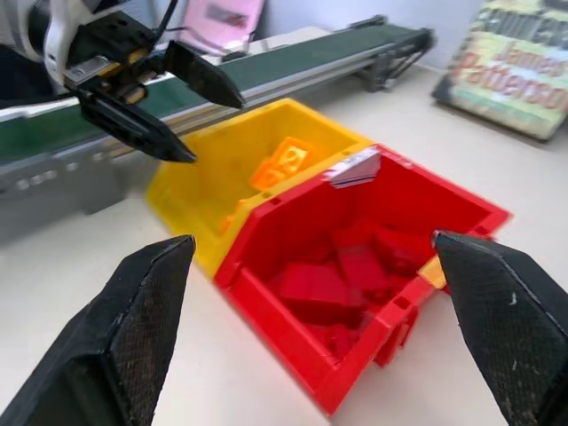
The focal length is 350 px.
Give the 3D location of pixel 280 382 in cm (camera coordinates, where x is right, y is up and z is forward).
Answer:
(0.2, -11.0, 22.4)

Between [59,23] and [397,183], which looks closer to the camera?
[59,23]

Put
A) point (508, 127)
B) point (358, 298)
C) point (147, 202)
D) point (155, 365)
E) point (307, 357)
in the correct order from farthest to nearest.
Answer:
point (508, 127) → point (147, 202) → point (358, 298) → point (307, 357) → point (155, 365)

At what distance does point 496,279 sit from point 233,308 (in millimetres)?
217

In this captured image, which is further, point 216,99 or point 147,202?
point 147,202

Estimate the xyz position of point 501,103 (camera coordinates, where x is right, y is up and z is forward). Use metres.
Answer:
(0.316, 0.154, 0.486)

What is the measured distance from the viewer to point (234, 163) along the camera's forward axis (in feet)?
1.134

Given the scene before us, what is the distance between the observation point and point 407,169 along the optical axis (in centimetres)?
27.9

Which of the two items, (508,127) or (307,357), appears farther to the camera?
(508,127)

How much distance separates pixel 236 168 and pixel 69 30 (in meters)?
0.176

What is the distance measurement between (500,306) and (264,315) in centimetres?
17.1

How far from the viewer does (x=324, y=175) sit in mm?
265

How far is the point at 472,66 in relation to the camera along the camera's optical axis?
19.80 inches

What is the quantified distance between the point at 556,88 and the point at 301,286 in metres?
0.448

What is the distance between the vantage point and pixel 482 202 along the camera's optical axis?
25.1 centimetres

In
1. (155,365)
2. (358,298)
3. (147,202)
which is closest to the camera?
(155,365)

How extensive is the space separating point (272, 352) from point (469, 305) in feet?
0.590

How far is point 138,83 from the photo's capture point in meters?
0.256

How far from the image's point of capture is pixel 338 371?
7.65 inches

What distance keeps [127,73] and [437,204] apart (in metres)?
0.249

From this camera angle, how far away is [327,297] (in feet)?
0.806

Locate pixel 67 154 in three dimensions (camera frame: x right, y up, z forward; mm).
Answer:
(-180, 49, 295)

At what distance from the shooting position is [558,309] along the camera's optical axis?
0.200 feet
